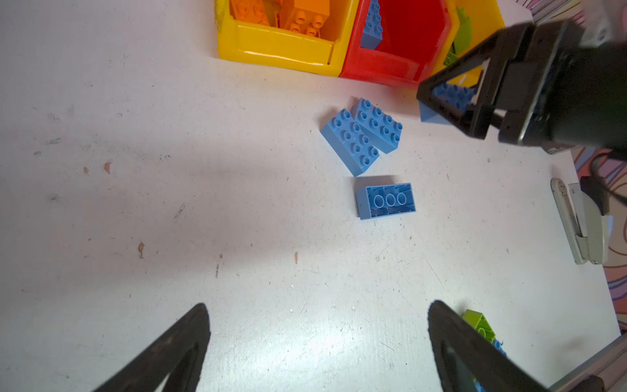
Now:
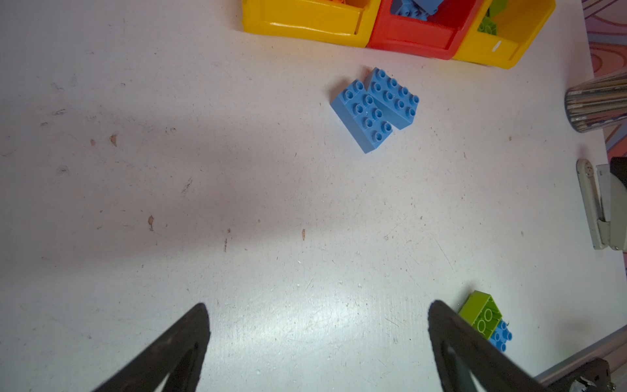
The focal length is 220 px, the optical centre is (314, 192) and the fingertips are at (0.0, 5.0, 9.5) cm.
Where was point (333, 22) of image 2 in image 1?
[307, 53]
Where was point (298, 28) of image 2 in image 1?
[273, 57]
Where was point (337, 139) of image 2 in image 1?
[327, 163]
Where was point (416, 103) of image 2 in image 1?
[400, 129]
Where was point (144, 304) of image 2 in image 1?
[130, 337]
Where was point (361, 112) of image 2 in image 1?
[349, 139]
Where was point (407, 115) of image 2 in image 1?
[392, 140]
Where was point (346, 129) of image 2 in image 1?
[335, 154]
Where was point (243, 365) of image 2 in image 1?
out of view
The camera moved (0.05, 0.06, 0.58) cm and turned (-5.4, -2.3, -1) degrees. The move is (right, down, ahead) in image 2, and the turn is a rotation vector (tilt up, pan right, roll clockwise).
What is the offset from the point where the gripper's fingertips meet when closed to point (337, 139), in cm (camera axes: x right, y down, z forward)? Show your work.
Same point in image 1: (327, 163)
Lens distortion: small
Without the rotation = (327, 163) rotated by (5.4, 2.3, 1) degrees = (337, 142)
Parallax in y = 142 − 139 = 3 px, too small to triangulate
Depth by eye ≈ 23.1 cm
Right of the camera ≈ 2.4 cm
Down from the camera ≈ -5.2 cm
Offset = (right, down, depth) − fingertips = (2.4, -5.2, 23.1) − (0.0, 5.0, 9.5) = (2.4, -10.2, 13.6) cm
Is that point where the fingertips would close? no
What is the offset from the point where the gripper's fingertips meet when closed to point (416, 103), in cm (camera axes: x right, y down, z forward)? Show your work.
Same point in image 1: (400, 129)
Lens distortion: small
Without the rotation = (400, 129) rotated by (5.4, 2.3, 1) degrees = (415, 106)
Parallax in y = 106 − 103 = 3 px, too small to triangulate
Depth by eye ≈ 24.4 cm
Right of the camera ≈ 11.4 cm
Down from the camera ≈ -9.3 cm
Offset = (right, down, depth) − fingertips = (11.4, -9.3, 24.4) − (0.0, 5.0, 9.5) = (11.4, -14.3, 14.9) cm
Is that point where the fingertips would close? no
